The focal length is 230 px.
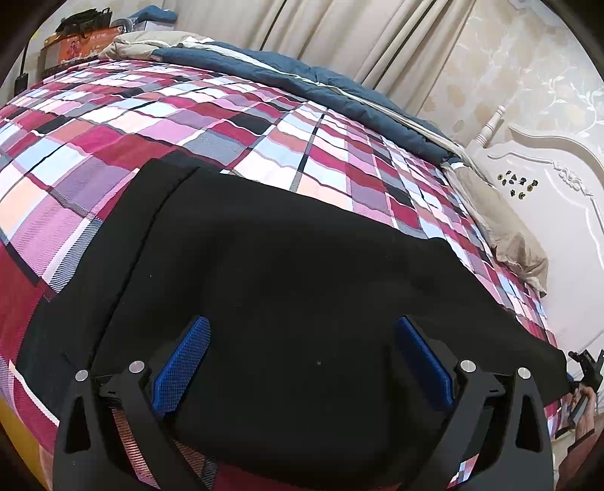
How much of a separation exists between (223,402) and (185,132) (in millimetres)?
276

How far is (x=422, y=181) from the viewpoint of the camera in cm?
54.4

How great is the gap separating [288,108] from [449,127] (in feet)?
4.568

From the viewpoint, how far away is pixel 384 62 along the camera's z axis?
102.7 cm

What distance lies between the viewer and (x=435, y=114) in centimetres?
121.6

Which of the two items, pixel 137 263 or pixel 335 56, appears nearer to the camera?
pixel 137 263

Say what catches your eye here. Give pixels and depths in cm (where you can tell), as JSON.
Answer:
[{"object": "blue quilt", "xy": [339, 94], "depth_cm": 66.4}, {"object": "plaid bedcover", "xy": [158, 113], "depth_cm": 23.8}, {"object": "white headboard", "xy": [558, 211]}, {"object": "beige pillow", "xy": [502, 226]}]

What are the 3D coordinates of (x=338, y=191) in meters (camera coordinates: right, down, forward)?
(0.045, -0.077, 0.279)

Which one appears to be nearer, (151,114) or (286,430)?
(286,430)

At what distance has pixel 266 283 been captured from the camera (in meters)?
0.129

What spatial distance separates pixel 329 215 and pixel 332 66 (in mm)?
1530

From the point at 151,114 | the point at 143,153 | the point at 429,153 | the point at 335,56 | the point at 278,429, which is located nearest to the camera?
the point at 278,429

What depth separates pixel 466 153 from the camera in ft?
2.522

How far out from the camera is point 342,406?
9.9 centimetres

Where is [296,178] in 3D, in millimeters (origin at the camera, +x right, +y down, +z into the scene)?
(-6, -84, 253)

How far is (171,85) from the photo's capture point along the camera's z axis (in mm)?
342

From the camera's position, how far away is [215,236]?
12.4cm

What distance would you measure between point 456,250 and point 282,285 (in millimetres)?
359
